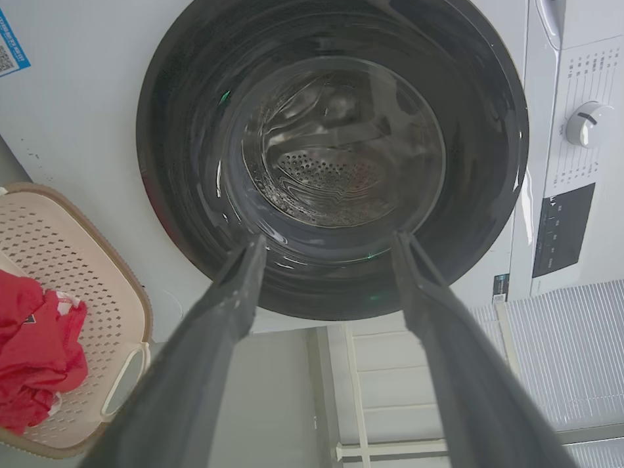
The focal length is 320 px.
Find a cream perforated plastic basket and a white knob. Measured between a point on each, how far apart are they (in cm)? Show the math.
Cream perforated plastic basket: at (19, 229), depth: about 42.0 cm
White knob: at (588, 124), depth: about 40.0 cm
Difference across the image: about 76.5 cm
Depth difference = 42.0 - 40.0 = 2.0 cm
Straight-line distance = sqrt(difference across the image^2 + depth difference^2) = sqrt(76.5^2 + 2.0^2) = 76.5 cm
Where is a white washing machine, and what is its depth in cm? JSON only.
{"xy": [48, 53], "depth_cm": 38.9}
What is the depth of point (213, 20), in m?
0.337
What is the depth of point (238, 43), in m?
0.355
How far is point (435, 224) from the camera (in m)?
0.471
